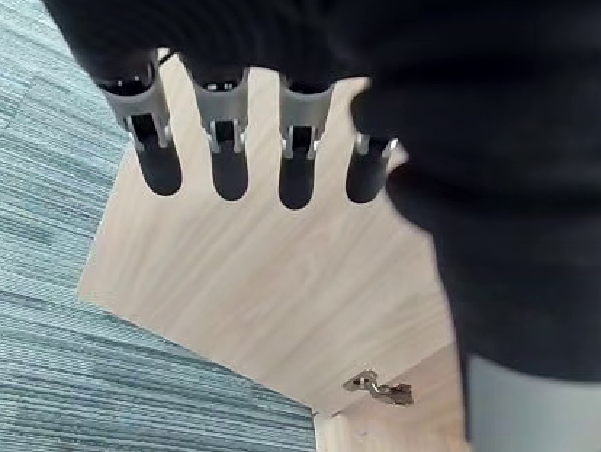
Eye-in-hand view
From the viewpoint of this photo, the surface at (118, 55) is 0.09 metres away.
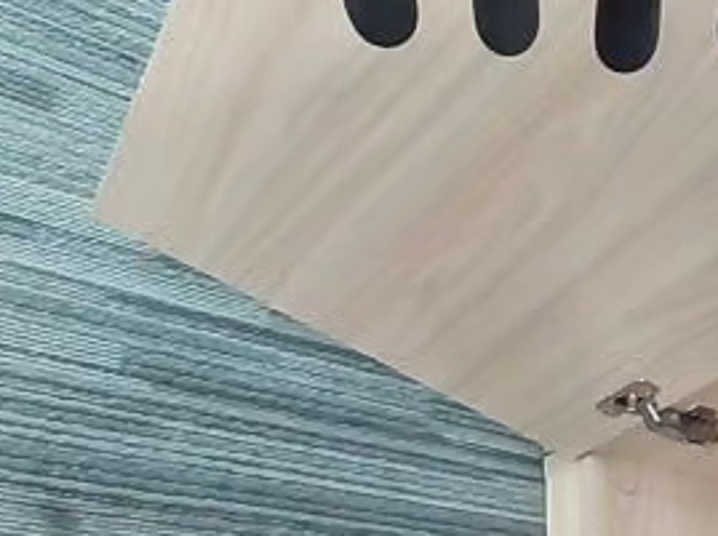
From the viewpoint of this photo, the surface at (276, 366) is 0.58 metres away.
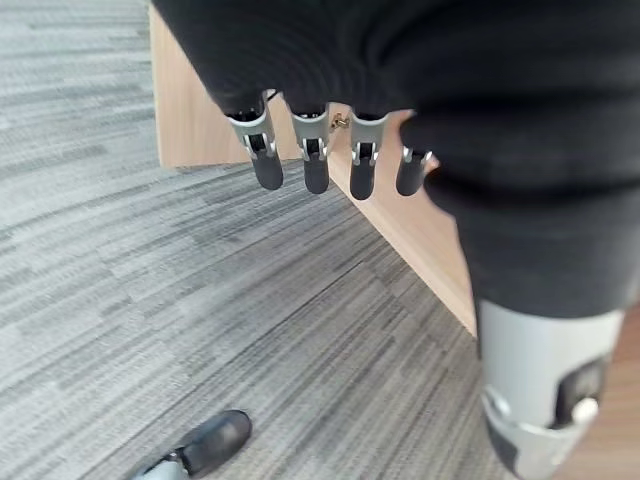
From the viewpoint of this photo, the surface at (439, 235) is 0.73 metres away.
